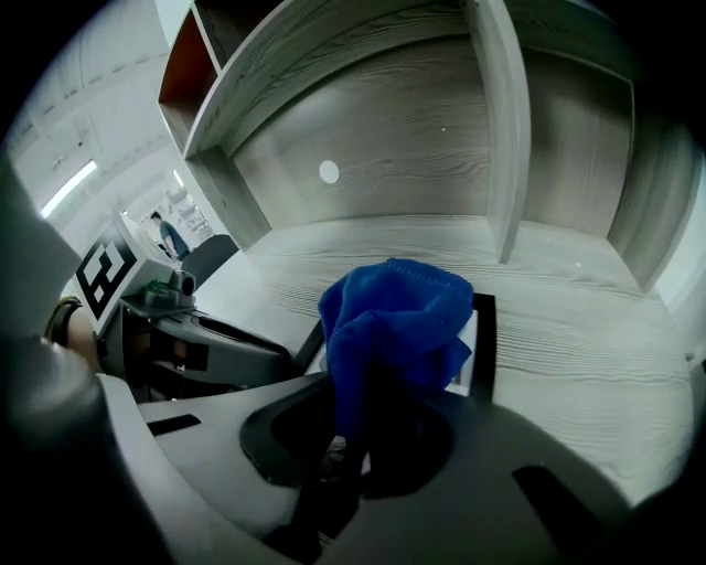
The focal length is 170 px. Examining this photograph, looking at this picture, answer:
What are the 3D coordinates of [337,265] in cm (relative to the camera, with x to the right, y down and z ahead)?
(-2.4, -3.0, 25.1)

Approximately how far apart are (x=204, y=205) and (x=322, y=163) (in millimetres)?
3807

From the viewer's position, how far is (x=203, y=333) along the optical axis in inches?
3.49

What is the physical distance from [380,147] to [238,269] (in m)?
0.42

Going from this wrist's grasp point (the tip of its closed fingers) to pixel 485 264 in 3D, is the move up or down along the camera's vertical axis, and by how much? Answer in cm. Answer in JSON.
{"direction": "up", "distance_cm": 7.8}

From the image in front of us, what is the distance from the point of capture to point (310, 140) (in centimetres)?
27.0

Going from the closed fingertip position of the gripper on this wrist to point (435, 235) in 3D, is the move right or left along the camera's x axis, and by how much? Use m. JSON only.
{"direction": "right", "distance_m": 0.131}

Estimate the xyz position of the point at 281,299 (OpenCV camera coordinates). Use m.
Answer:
(-0.103, 0.021, 0.232)

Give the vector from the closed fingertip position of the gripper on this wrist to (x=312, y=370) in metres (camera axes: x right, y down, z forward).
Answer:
(-0.027, 0.020, 0.026)

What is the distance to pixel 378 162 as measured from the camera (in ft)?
0.84

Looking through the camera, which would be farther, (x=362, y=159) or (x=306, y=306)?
(x=362, y=159)

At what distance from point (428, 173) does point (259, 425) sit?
0.34 m

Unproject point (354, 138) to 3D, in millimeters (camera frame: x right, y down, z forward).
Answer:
(4, -260, 239)

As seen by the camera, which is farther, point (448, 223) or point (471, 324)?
point (448, 223)

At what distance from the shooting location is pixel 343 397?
0.08 m

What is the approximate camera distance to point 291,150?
0.30 metres

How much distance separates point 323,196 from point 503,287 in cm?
38.2

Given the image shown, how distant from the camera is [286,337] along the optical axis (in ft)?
0.59

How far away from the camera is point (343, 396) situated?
83 millimetres

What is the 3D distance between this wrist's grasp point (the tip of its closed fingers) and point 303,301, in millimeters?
126

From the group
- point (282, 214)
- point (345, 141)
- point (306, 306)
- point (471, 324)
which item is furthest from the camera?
point (282, 214)

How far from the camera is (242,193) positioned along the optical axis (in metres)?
0.43

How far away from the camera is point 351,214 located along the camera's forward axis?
36.7 centimetres

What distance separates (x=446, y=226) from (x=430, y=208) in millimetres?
59

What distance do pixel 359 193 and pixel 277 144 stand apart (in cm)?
23.3

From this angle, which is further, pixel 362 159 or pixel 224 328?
pixel 362 159

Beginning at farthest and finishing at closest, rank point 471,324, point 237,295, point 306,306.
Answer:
point 237,295 > point 306,306 > point 471,324
